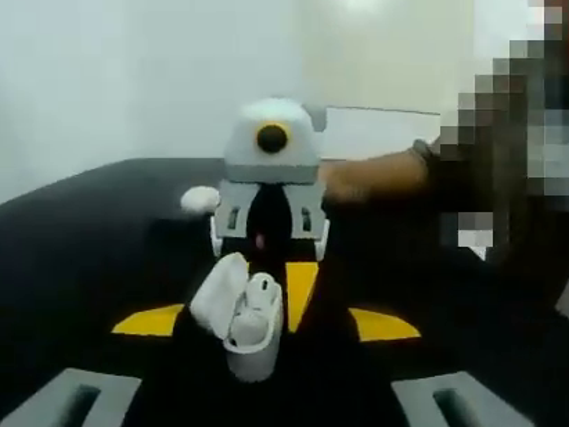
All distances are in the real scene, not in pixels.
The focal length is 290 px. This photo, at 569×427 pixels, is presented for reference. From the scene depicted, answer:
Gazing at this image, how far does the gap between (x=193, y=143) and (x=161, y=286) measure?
0.67 meters

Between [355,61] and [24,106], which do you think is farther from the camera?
[355,61]

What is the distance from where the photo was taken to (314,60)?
0.71 metres

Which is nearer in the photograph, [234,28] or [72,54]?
[72,54]

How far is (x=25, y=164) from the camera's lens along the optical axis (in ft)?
1.34

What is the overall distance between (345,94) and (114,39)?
685 mm

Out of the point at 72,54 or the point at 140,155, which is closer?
the point at 72,54

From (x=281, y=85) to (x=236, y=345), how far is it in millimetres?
739

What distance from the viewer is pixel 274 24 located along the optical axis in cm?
66.8

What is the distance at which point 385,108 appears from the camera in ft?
2.46

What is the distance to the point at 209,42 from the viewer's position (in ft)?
2.26

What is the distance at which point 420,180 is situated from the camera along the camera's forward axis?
35.8 cm

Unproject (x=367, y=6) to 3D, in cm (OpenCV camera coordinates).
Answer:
(24.1, -55.7, 63.3)

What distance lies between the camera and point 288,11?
0.65m

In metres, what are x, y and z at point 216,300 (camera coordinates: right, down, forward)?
(-0.028, 0.037, 0.116)

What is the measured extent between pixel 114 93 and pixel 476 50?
110.2 centimetres

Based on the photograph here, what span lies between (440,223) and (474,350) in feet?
0.70

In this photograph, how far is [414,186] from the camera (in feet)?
1.18

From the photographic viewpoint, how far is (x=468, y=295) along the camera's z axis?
181mm

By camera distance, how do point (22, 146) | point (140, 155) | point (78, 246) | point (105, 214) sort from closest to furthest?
point (78, 246)
point (105, 214)
point (22, 146)
point (140, 155)

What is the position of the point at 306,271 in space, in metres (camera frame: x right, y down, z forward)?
(0.014, 0.036, 0.181)

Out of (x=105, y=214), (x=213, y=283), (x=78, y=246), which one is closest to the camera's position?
(x=213, y=283)

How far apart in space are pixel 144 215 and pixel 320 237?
24.2cm
